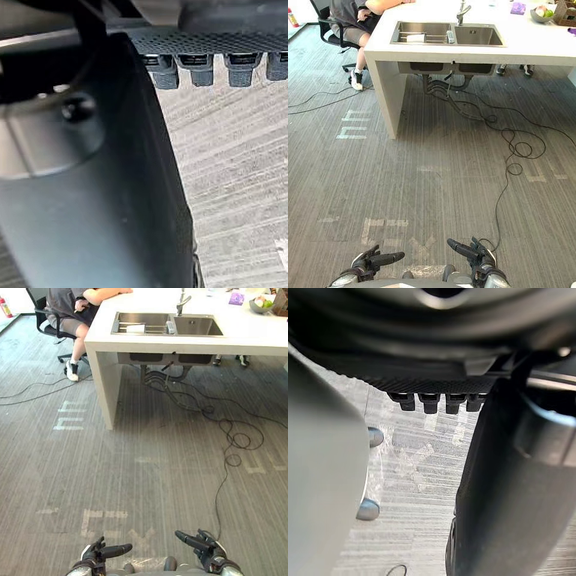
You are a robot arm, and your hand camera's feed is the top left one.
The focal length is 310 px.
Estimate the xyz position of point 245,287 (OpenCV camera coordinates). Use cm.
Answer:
(24.9, 36.1, 74.5)

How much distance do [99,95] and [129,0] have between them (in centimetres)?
2.2

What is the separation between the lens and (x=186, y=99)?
0.724 metres

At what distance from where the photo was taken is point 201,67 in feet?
0.443

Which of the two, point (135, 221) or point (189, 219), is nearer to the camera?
point (135, 221)

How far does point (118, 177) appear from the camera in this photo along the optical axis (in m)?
0.054

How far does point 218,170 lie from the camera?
72.0 cm

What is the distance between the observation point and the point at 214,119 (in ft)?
2.280

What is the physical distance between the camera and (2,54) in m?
0.058

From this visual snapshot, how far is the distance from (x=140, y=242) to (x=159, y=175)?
0.042 feet

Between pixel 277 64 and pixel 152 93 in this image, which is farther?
pixel 277 64

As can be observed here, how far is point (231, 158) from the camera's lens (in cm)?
69.1

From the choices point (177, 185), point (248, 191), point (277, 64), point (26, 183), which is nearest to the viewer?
point (26, 183)

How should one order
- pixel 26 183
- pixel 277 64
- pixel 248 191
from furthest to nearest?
1. pixel 248 191
2. pixel 277 64
3. pixel 26 183

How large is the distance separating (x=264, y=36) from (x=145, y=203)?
0.206ft

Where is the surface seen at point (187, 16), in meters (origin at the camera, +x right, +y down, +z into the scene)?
(0.009, -0.026, 0.064)

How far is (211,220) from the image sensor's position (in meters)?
0.765

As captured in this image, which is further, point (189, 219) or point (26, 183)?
point (189, 219)

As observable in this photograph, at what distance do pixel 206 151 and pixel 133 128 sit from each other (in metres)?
0.687

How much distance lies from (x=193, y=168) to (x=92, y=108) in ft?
2.384

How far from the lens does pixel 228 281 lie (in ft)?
2.542

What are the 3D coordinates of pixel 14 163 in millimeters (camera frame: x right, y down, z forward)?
(-18, 3, 49)
